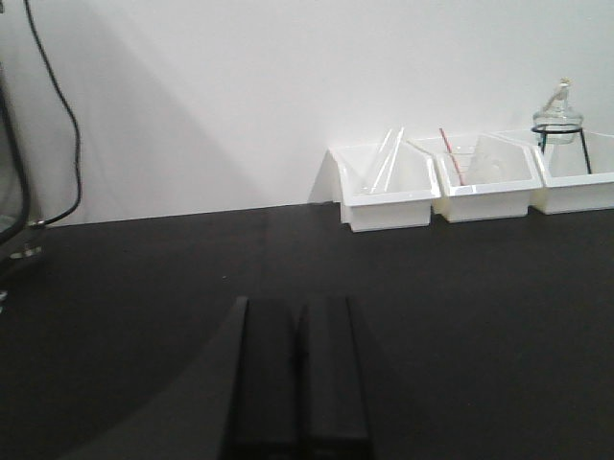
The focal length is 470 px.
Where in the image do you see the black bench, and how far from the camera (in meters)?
[115,287], 0.648 meters

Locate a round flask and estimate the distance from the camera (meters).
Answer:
(559, 117), 0.799 meters

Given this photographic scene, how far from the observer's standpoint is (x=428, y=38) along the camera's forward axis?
0.891 meters

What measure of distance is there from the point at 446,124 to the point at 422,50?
15.0 cm

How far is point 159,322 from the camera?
545 mm

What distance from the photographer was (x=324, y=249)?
716 millimetres

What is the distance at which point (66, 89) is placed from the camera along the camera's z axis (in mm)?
891

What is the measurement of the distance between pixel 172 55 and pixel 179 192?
0.262 metres

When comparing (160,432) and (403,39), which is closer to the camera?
(160,432)

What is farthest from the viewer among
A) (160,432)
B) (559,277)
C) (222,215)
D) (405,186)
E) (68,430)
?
(222,215)

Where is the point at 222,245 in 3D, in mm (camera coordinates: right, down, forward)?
(-119, 61, 768)

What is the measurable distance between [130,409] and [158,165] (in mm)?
606

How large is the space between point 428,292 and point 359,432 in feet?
1.664

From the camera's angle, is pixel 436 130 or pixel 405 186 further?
pixel 436 130

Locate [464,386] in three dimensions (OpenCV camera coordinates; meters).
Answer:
(0.140, 0.148, 0.393)

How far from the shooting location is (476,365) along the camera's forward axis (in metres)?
0.418

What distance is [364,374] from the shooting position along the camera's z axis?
0.086 m

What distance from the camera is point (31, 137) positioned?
36.07 inches

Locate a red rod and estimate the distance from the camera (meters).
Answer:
[458,171], 0.874 meters

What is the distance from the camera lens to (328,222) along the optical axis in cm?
83.5
